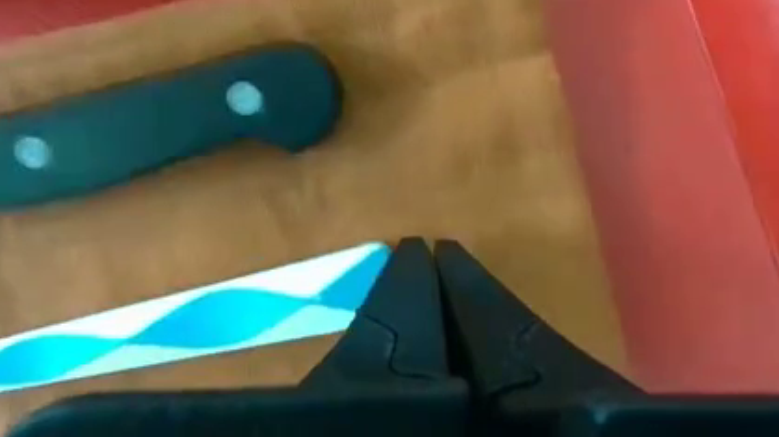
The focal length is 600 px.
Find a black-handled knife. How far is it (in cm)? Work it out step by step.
Pixel: (67, 149)
Edge pixels: (45, 107), (68, 197)
Apparent size = √((68 − 45)² + (197 − 107)²) = 93 px
True size ≈ 1.7 cm
Depth = focal length × true size ÷ apparent size = 600 × 1.7 ÷ 93 = 11.0 cm
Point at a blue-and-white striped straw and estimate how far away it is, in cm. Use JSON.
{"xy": [123, 335], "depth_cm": 11.5}
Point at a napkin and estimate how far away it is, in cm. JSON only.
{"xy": [344, 164], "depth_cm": 11.7}
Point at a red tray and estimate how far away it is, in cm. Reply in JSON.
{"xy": [718, 108], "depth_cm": 12.7}
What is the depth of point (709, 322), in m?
0.13
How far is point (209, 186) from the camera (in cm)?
11.7
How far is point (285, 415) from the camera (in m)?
0.03
